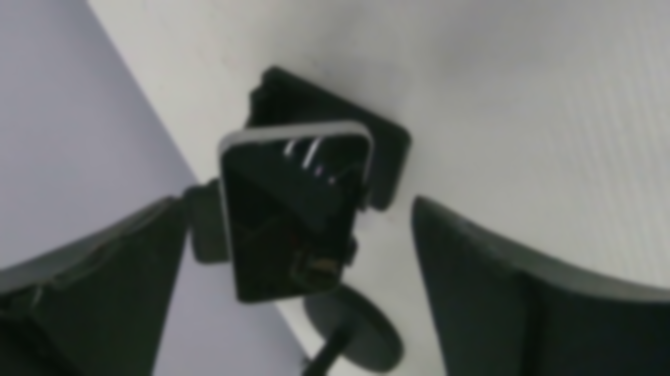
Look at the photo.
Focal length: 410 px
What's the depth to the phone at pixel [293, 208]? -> Approximately 21.4 centimeters.
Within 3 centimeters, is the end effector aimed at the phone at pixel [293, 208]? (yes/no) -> No.
